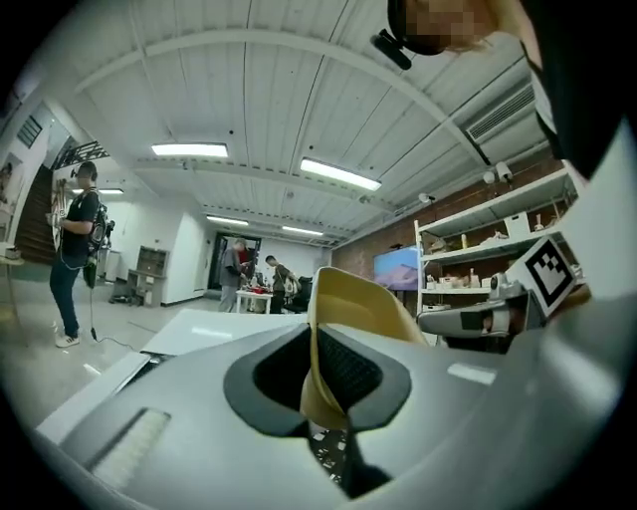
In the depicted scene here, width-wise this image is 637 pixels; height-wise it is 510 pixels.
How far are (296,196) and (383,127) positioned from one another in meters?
2.262

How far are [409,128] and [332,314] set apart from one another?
235.2 centimetres

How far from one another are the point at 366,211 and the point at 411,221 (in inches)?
46.33

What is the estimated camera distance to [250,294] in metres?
2.232

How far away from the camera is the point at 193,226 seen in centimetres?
346.4

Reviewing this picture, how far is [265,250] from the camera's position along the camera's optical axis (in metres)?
5.008

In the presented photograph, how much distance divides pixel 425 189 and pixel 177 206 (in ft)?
18.202

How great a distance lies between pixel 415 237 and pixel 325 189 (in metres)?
2.001

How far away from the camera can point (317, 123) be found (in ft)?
5.020

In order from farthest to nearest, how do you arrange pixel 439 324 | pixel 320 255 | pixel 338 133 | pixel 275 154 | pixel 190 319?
1. pixel 320 255
2. pixel 275 154
3. pixel 338 133
4. pixel 190 319
5. pixel 439 324

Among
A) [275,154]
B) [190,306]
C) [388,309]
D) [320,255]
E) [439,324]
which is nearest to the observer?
[439,324]

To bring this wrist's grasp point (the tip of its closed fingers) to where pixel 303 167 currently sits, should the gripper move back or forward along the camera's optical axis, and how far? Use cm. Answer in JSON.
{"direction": "forward", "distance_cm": 174.0}

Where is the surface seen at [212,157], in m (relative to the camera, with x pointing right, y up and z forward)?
(-1.775, 1.659, 2.052)

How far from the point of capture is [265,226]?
4.787 m

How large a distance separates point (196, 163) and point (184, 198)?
145.8cm

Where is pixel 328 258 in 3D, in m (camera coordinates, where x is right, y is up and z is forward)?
(0.532, -0.201, 5.576)

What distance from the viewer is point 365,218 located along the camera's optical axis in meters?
4.058

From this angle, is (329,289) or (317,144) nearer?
(329,289)

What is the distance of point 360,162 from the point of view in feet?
6.980

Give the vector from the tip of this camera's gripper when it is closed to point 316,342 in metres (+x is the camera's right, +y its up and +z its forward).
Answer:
(-0.007, -0.012, -0.009)

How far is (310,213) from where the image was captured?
4.088m

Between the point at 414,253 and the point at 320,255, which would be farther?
the point at 320,255

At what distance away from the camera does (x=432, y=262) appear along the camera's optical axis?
1896 millimetres

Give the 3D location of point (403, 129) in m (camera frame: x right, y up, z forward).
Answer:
(1.128, 1.566, 1.419)

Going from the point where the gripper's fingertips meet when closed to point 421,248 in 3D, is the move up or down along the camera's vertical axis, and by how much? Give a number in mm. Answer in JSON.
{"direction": "up", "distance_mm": 118}

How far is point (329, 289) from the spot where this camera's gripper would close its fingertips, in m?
0.083

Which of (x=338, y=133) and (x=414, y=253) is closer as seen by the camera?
(x=338, y=133)
